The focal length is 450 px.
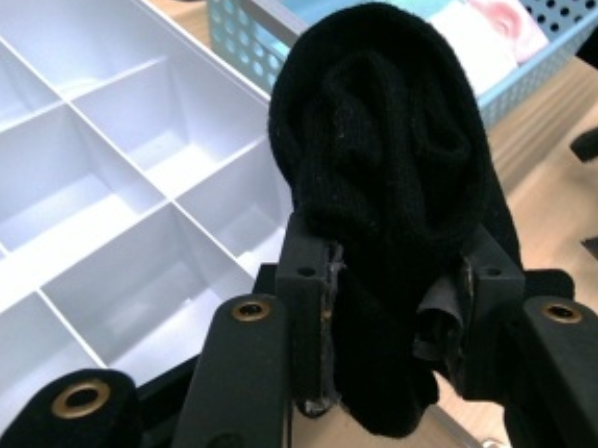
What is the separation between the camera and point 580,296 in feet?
0.870

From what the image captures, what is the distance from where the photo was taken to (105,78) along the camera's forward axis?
11.96 inches

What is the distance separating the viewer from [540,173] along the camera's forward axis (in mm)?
321

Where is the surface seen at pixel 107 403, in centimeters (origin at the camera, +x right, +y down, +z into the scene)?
(-2.3, 2.2, 5.8)

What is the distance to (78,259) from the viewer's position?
18.4 centimetres

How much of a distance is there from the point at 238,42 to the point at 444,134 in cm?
26.0

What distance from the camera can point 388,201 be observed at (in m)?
0.079

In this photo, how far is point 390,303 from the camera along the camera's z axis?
8.2cm

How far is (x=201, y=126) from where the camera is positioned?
0.901 ft

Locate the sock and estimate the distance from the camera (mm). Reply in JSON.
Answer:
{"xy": [382, 167], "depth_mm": 81}

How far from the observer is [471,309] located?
2.88 inches

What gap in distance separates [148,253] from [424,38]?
0.169 meters

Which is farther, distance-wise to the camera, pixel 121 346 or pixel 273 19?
pixel 273 19

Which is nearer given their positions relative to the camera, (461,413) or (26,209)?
(461,413)

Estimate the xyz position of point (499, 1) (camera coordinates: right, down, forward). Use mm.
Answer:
(167, -186, 359)

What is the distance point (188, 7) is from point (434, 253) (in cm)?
37.3

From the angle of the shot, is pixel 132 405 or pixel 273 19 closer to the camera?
pixel 132 405

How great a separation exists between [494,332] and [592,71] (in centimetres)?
44.5
